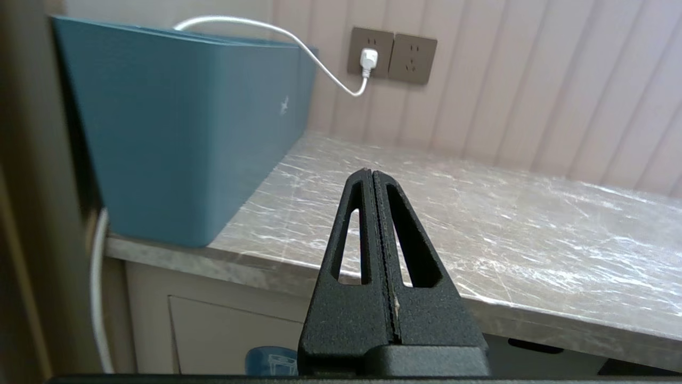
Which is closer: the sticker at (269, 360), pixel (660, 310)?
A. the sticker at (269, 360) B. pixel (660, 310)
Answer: B
